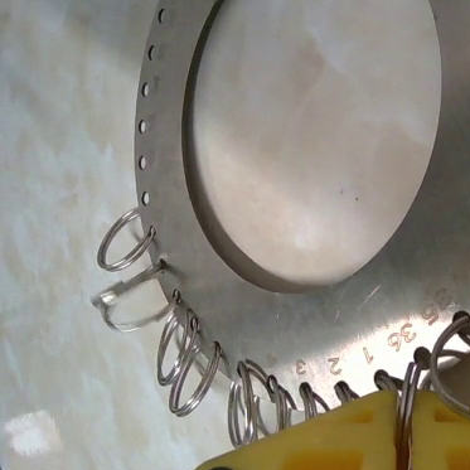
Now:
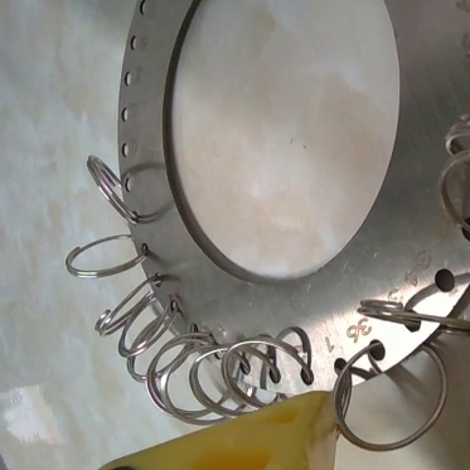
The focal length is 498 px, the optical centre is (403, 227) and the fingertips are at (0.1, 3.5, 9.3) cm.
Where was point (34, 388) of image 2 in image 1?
[48, 424]
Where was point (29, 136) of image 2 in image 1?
[49, 166]
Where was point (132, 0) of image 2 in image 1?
[151, 13]
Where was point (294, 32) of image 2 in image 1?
[345, 74]
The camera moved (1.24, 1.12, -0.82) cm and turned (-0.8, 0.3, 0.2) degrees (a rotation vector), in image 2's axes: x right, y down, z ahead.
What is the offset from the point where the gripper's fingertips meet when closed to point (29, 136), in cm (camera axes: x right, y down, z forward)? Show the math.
Same point in image 1: (49, 166)
Lens distortion: small
Without the rotation = (49, 166) rotated by (0.8, -0.3, -0.2) degrees = (44, 160)
Disparity in y = 160 - 136 = 24 px
Pixels from centre = 160 - 227 = -67 px
Depth = (focal length × move down - pixels from centre × move ahead) / disparity = (498 × 1.12 - (-67) × (-0.82)) / 24 = (557.76 - 54.94) / 24 = 502.82 / 24 = 21.0 cm
Right of the camera ≈ -16.0 cm
Down from the camera ≈ -3.9 cm
Offset = (right, down, depth) - fingertips = (-16.0, -3.9, 21.0) - (0.1, 3.5, 9.3) = (-16.1, -7.4, 11.7) cm
Would closing now pinch that exact spot? no
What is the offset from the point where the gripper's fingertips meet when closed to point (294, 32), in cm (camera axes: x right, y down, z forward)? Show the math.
Same point in image 1: (345, 74)
Lens distortion: small
Without the rotation = (345, 74) rotated by (0.8, -0.3, -0.2) degrees = (342, 66)
Disparity in x = 342 - 294 = 48 px
Pixels from centre = 342 - 403 = -61 px
Depth = (focal length × move right - pixels from centre × move ahead) / disparity = (498 × 1.24 - (-61) × (-0.82)) / 48 = (617.52 - 50.02) / 48 = 567.5 / 48 = 11.8 cm
Right of the camera = (x - centre x) × depth / focal length = (294 - 403) × 11.8 / 498 = -2.6 cm
Down from the camera = (y - centre y) × depth / focal length = (32 - 227) × 11.8 / 498 = -4.6 cm
Offset = (right, down, depth) - fingertips = (-2.6, -4.6, 11.8) - (0.1, 3.5, 9.3) = (-2.7, -8.1, 2.5) cm
Would closing now pinch that exact spot? no
